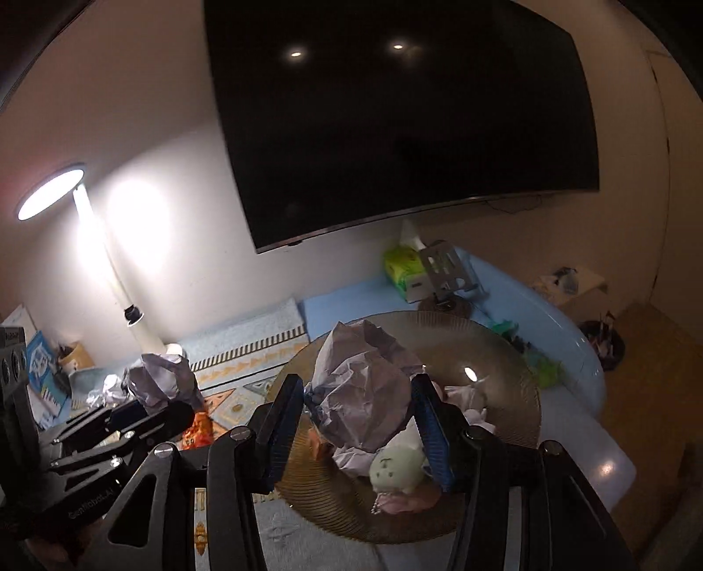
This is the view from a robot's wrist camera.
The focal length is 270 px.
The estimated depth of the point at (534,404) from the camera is 187 mm.
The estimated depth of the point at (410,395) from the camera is 101 mm.
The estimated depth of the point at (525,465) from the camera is 59 mm.
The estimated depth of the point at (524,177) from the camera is 438 mm.
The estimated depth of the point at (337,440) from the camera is 93 mm.
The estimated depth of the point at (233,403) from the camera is 355 mm.
